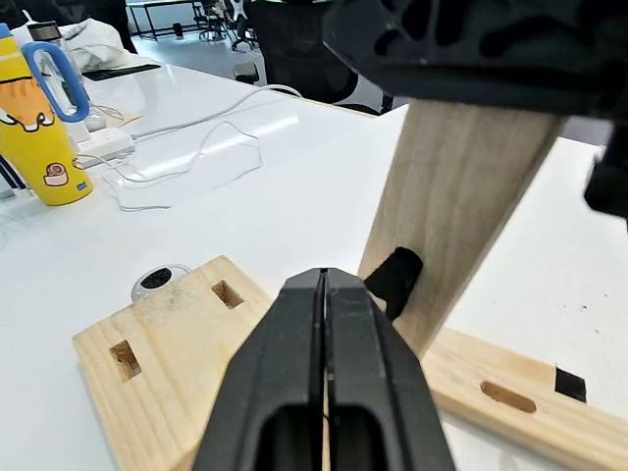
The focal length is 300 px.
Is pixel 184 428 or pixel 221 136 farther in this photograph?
pixel 221 136

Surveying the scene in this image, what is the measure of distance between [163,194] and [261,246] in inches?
7.98

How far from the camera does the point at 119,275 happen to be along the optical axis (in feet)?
1.03

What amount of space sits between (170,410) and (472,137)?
8.56 inches

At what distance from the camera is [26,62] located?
13.97 inches

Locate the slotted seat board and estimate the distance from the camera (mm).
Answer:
(168, 344), 223 mm

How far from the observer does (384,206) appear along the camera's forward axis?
114 millimetres

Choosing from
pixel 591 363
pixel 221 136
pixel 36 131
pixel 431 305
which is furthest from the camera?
pixel 221 136

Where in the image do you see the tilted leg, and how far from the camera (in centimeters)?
[461,196], 9.2 centimeters

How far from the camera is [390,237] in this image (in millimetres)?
117

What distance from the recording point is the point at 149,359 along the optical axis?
0.21 metres

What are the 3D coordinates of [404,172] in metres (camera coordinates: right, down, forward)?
(0.029, -0.029, 0.103)

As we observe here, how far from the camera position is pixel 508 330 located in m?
0.24

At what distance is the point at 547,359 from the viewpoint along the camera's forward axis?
22.5 cm

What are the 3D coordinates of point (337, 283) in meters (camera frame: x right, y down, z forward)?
(0.005, 0.007, 0.083)

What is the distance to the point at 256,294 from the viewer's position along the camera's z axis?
9.80 inches

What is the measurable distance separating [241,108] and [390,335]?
2.476ft

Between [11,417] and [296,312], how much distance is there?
0.28 meters

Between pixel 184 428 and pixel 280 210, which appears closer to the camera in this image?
pixel 184 428
